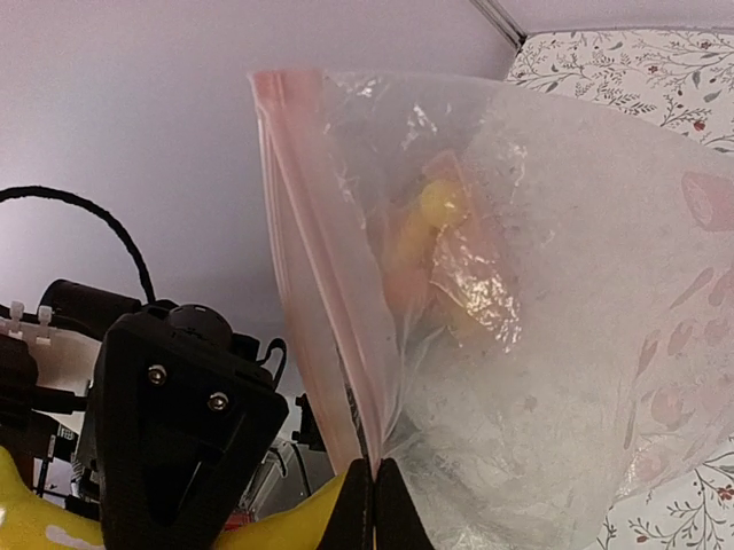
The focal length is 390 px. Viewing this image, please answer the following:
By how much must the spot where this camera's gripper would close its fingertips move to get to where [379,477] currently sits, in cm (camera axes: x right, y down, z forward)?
(0.1, -0.5, -1.2)

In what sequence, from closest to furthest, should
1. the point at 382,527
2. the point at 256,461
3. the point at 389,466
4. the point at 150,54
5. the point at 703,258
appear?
the point at 382,527, the point at 389,466, the point at 256,461, the point at 703,258, the point at 150,54

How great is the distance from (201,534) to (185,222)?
55.6 cm

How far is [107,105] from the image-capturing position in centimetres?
43.9

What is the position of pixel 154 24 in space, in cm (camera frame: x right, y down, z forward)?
(-30.8, -35.7, 42.3)

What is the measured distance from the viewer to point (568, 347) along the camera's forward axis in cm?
33.9

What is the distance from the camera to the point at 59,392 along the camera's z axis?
4.45 inches

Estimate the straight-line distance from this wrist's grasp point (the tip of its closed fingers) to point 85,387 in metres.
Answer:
0.12

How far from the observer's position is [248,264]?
2.057ft

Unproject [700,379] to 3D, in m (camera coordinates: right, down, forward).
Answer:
(0.301, 0.097, 0.256)

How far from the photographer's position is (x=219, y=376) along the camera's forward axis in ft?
0.37

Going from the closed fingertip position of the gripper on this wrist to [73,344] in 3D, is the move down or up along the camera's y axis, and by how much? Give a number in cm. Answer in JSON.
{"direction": "up", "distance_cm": 2.3}

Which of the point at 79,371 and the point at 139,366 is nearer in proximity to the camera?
the point at 139,366

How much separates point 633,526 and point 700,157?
402 millimetres

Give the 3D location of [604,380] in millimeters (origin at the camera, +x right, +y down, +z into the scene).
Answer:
(225, 103, 316)

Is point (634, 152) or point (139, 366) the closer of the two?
point (139, 366)

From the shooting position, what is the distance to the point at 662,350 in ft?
0.96

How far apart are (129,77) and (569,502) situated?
0.75 metres

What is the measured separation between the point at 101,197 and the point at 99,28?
0.838 feet

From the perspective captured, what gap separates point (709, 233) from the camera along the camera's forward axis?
0.969 feet

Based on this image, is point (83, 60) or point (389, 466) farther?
point (83, 60)

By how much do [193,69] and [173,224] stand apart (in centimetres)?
23.7

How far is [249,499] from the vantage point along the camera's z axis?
2.623 ft

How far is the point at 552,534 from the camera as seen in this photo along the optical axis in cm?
29.0

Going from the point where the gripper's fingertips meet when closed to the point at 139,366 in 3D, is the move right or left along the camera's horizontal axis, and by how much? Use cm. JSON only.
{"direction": "left", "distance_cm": 7.0}

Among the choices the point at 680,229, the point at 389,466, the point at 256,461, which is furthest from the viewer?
the point at 680,229
